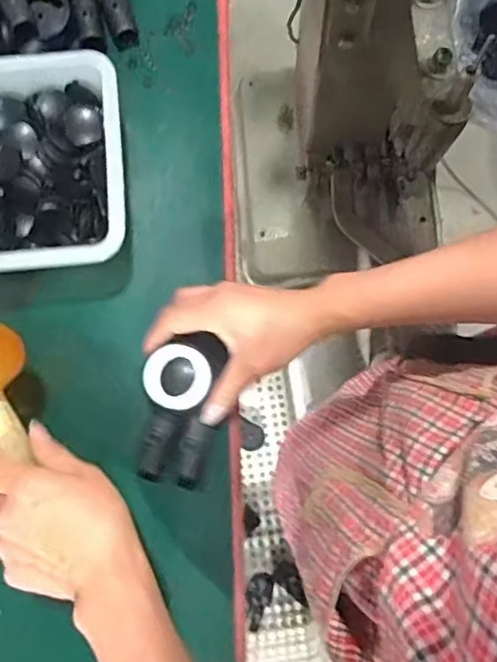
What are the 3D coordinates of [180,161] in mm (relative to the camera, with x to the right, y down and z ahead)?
(-61, -152, 533)

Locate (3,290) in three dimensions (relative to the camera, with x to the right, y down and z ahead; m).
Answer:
(-0.213, -0.037, 0.534)

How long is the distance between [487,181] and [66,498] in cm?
125.5

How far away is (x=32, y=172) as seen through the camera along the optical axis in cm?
50.6

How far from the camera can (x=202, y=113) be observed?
1.771ft

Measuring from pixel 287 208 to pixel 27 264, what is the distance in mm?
913

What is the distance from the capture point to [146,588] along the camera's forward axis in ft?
1.293

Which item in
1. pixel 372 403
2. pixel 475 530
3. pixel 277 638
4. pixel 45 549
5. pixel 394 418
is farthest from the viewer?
pixel 277 638

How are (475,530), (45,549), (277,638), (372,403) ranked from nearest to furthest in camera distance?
(475,530) < (45,549) < (372,403) < (277,638)

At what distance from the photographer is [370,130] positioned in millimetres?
1197

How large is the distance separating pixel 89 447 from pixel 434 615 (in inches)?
12.84

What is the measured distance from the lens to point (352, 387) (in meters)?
0.789

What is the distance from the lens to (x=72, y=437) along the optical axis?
0.525 metres

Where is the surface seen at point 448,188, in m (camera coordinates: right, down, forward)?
(0.469, -0.336, 1.380)

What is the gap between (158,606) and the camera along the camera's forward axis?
0.389m

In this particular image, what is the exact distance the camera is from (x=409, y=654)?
0.271 metres

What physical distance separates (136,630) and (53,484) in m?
0.105

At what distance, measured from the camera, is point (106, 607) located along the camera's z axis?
39.2 cm

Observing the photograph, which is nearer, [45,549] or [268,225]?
[45,549]

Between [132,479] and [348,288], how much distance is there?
23.3cm

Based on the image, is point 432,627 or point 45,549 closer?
point 432,627

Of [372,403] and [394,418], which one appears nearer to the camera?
[394,418]

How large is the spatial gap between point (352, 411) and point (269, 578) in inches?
30.53
